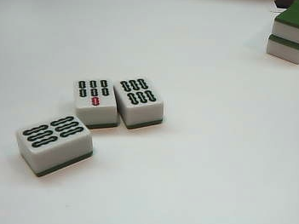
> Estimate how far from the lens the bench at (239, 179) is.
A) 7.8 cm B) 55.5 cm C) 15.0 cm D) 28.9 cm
D) 28.9 cm
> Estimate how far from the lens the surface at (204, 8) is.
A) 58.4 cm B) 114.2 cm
A) 58.4 cm
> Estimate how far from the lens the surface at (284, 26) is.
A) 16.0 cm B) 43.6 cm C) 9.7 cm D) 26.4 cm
B) 43.6 cm
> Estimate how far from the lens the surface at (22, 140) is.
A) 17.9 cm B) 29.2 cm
B) 29.2 cm
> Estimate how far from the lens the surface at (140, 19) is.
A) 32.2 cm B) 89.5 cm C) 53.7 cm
C) 53.7 cm
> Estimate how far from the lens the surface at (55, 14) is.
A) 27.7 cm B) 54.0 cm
B) 54.0 cm
